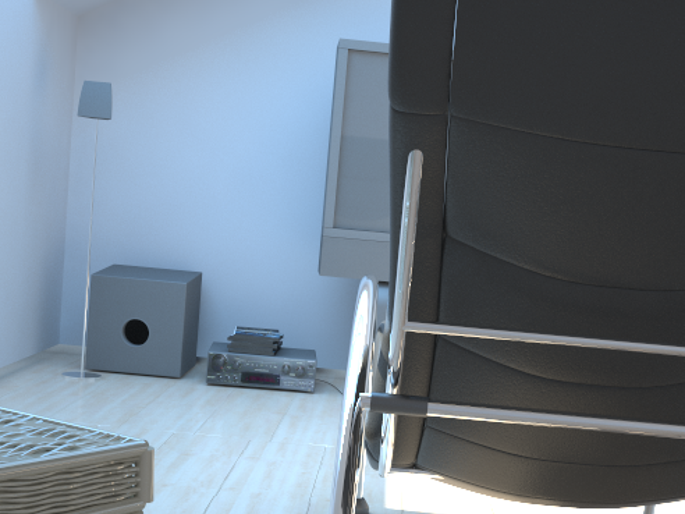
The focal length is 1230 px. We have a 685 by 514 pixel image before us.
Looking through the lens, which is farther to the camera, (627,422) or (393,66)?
(627,422)

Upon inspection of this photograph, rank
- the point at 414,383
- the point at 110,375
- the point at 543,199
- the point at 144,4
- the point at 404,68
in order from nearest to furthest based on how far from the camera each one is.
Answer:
the point at 404,68
the point at 543,199
the point at 414,383
the point at 110,375
the point at 144,4

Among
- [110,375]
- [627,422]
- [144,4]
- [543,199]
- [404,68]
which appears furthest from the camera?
[144,4]

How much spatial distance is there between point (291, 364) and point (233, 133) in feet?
3.77

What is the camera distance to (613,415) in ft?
6.13

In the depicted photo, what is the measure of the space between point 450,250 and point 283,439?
93.1 inches

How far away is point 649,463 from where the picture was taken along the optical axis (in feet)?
6.69

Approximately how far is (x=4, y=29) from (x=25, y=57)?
0.27 m

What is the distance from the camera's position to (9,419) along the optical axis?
1484 millimetres

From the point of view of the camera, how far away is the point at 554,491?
2112 mm

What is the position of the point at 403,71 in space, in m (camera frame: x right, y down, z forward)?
(0.08, -0.24, 1.60)

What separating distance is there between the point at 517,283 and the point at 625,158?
283mm

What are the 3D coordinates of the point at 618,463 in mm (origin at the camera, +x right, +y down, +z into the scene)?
(464, 345, 2035)

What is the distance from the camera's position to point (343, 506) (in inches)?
67.5

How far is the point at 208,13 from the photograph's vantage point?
18.3 ft

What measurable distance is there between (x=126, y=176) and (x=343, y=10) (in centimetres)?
122

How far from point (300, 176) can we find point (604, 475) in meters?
3.67

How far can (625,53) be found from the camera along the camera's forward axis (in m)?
1.56

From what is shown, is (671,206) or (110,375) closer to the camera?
(671,206)

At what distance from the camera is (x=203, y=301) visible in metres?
5.65

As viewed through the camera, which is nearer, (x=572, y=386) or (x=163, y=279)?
(x=572, y=386)

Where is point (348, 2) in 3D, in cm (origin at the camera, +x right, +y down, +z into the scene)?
(3, -112, 556)

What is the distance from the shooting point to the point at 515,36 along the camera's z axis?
157 cm
